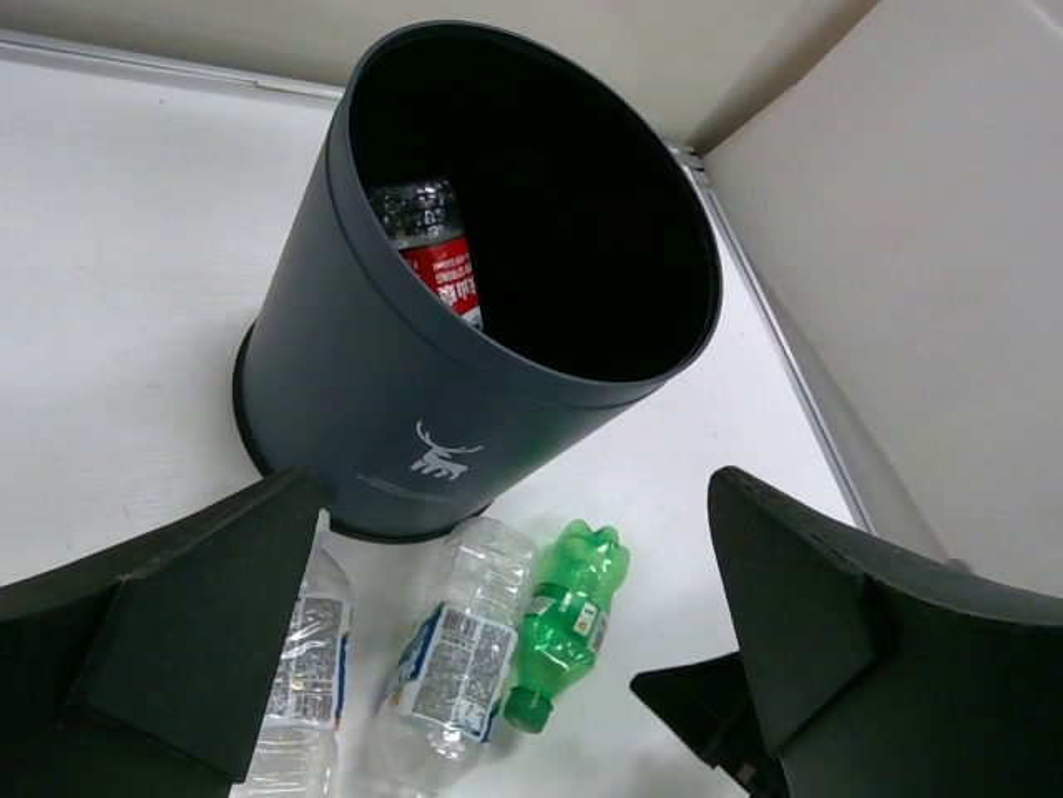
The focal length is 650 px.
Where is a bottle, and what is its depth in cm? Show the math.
Location: (585, 569)
Edge pixels: (527, 732), (597, 531)
Size in pixels = √((597 - 527)² + (732 - 531)²) = 213 px
Physical size ≈ 15.5 cm
Distance = focal length × physical size / size in pixels = 650 × 15.5 / 213 = 47.3 cm
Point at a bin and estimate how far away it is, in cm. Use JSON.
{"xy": [416, 414], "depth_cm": 31.7}
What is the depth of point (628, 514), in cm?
60.3
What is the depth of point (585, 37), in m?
0.716
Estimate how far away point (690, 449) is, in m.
0.680
